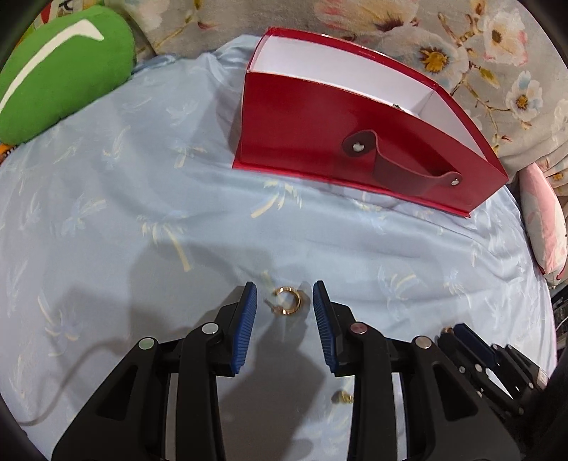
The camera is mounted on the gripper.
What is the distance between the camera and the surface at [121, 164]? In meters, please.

about 0.155 m

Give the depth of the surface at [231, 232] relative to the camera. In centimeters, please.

about 14.6 cm

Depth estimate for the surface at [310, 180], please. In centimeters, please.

about 18.9 cm

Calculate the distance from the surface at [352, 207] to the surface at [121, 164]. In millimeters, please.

about 216 mm

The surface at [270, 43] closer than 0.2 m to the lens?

no

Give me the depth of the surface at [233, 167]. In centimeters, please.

about 18.0 cm

